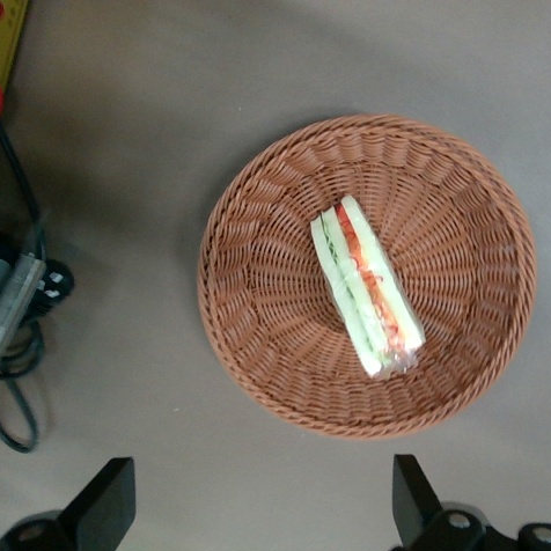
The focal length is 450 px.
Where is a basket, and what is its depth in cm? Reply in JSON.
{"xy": [475, 220], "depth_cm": 40.2}
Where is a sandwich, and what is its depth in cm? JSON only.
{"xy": [366, 285], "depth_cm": 34.7}
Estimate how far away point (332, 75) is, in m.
0.393
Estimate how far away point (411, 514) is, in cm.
11.8
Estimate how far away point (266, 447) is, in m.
0.499
